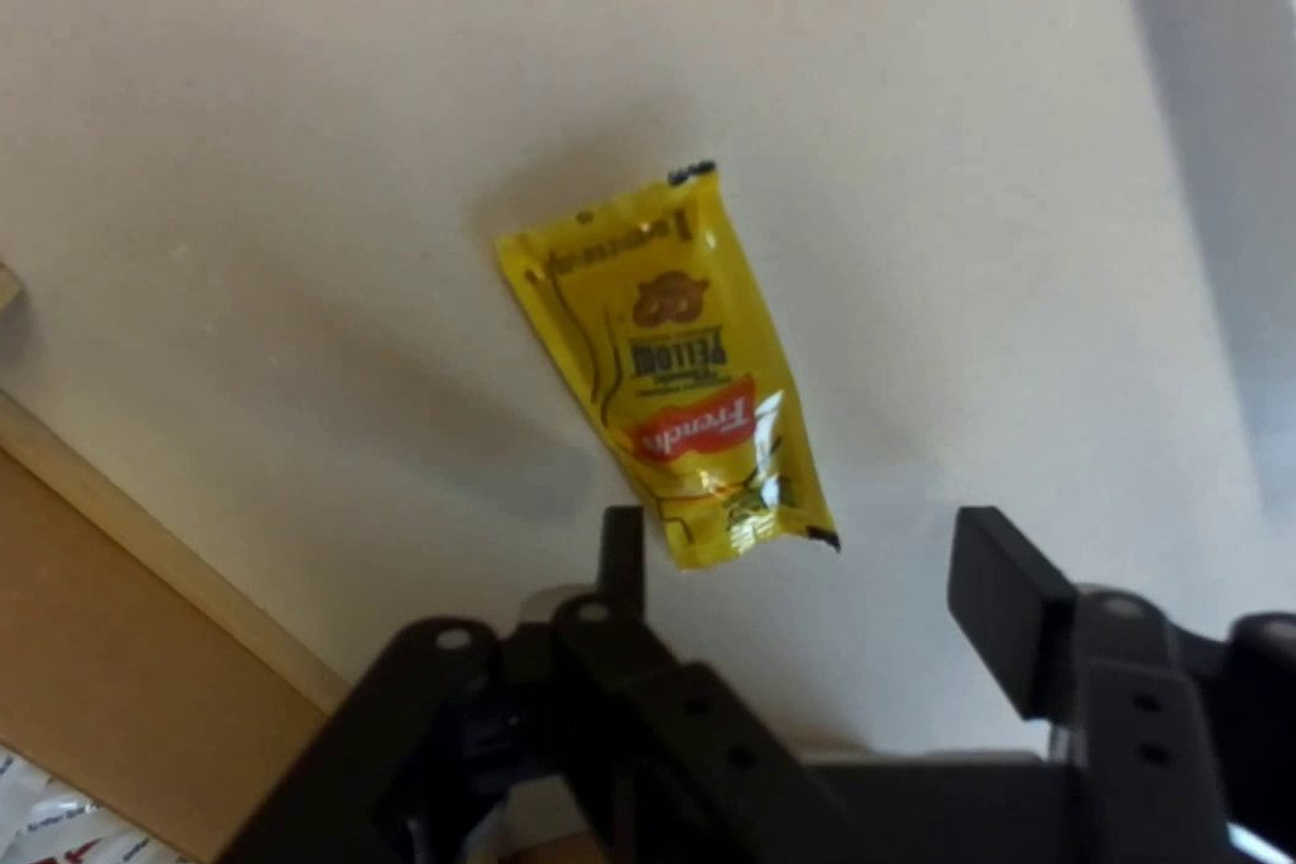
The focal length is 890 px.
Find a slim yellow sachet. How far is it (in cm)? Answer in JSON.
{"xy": [630, 277], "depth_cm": 13.8}
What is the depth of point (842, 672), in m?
0.204
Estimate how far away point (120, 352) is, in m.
0.154
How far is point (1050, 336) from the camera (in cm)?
15.0
